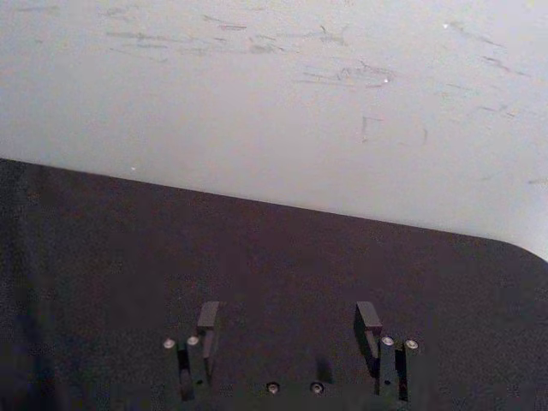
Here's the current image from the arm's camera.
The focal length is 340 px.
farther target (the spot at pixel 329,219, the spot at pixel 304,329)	the spot at pixel 329,219
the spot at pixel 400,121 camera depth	333 millimetres
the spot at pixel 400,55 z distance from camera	301 millimetres
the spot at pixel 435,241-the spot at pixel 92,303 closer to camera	the spot at pixel 92,303
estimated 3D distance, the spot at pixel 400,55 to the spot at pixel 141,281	300 millimetres
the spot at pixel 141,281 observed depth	281 millimetres
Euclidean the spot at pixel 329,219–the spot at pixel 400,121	126 millimetres
